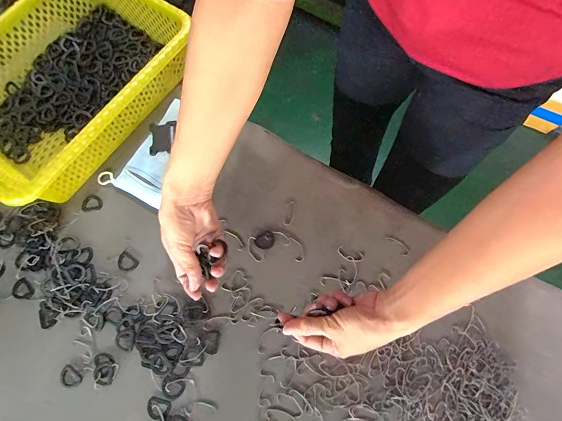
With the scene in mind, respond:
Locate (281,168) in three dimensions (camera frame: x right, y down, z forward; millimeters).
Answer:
(1, -66, 484)

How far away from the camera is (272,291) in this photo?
43.2 cm

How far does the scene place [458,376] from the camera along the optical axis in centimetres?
39.2

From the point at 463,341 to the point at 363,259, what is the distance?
161 millimetres

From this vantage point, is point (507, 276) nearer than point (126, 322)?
Yes

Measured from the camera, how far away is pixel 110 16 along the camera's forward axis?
0.552 meters

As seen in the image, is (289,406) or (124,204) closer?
(289,406)

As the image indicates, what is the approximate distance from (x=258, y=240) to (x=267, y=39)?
25.9cm

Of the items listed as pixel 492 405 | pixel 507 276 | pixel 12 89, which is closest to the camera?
pixel 507 276

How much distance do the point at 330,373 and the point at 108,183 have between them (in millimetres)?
418

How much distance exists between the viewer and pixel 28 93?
20.20 inches

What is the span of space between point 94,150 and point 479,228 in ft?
1.569

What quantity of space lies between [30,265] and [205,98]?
1.214 feet

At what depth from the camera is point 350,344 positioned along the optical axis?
32.0cm

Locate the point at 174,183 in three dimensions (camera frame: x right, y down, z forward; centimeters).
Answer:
(-11.4, -2.8, 33.4)

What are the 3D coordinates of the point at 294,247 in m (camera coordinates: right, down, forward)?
(0.019, 0.053, 0.451)

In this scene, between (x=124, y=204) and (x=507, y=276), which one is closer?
(x=507, y=276)

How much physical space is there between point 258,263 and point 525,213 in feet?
1.007

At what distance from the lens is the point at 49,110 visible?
506 mm

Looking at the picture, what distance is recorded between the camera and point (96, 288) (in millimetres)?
433

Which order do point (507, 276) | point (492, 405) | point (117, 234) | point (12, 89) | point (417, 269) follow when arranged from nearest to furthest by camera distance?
point (507, 276)
point (417, 269)
point (492, 405)
point (117, 234)
point (12, 89)

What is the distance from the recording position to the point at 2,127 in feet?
1.655

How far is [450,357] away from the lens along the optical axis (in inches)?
15.71
